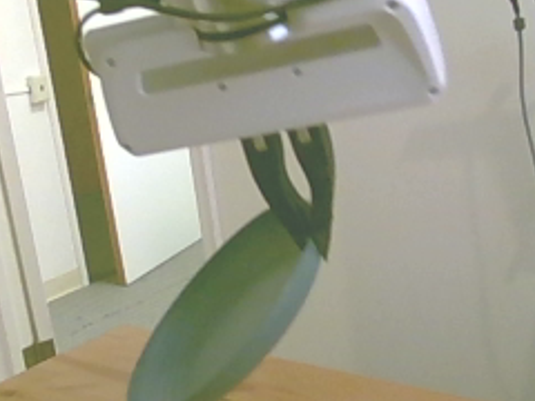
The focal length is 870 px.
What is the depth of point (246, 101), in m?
0.503
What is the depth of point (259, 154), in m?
0.528
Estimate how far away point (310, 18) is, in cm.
46.5
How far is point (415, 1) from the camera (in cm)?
44.8
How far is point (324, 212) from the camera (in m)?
0.542
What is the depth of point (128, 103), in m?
0.518
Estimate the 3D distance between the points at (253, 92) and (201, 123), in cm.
3.8
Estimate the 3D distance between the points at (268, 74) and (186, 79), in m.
0.049
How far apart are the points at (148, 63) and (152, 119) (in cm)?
3.4
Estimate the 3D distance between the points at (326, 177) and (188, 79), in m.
0.104
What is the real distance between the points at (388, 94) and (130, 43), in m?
0.150
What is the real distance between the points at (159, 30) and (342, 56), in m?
0.104
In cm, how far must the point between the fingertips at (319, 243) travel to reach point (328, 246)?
1.4
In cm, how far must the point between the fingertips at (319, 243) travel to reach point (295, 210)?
3.6
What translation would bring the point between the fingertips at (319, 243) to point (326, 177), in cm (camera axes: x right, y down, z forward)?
0.1, -4.2, -3.5
